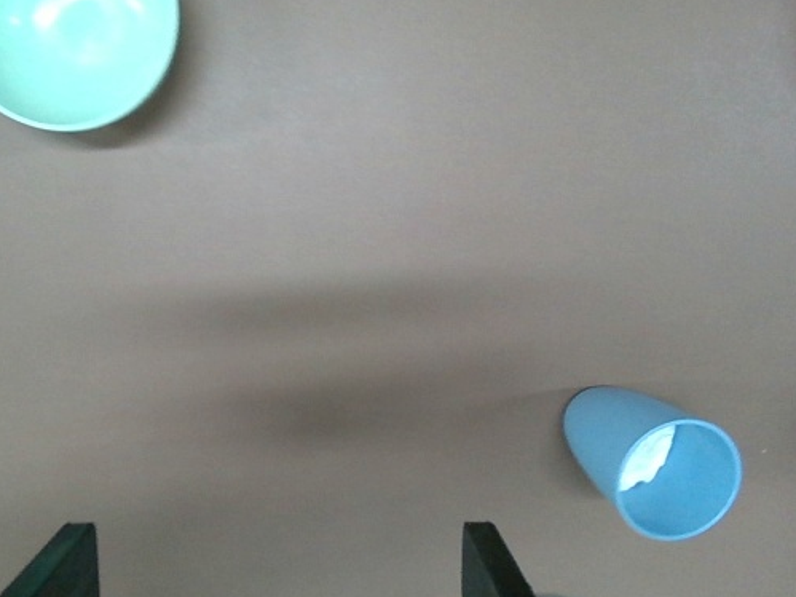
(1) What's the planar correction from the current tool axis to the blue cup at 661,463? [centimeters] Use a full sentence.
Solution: To center the blue cup at 661,463 on the tool axis, the gripper moves 25.7 cm to the right and 8.0 cm down.
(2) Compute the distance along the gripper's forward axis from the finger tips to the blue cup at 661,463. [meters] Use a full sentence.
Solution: To be level with the blue cup at 661,463, the gripper must still advance 0.277 m.
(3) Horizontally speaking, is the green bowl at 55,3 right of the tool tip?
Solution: no
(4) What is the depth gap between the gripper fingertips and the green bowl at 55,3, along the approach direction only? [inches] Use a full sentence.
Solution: Ignoring sideways offset, the green bowl at 55,3 is ahead of the fingertips along the gripper's axis by 9.4 in.
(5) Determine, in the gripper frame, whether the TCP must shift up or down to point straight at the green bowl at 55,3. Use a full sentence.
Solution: For pointing at the green bowl at 55,3, the required vertical shift in the gripper's own frame is up.
